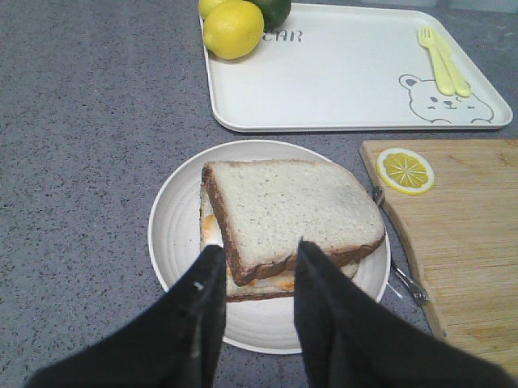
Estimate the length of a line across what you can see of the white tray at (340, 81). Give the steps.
Actual span ~ 37.6 cm
Edge pixels: (207, 68), (476, 65)
Span in the image = sqrt((476 - 207)**2 + (68 - 65)**2) = 269 px
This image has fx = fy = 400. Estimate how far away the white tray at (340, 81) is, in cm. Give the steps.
Depth = focal length * actual span / span in the image = 400 * 37.6 / 269 = 55.9 cm
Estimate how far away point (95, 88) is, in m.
0.44
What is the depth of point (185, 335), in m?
0.07
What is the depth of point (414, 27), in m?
0.63
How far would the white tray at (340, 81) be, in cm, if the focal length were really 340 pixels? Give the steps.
Depth = focal length * actual span / span in the image = 340 * 37.6 / 269 = 47.5 cm
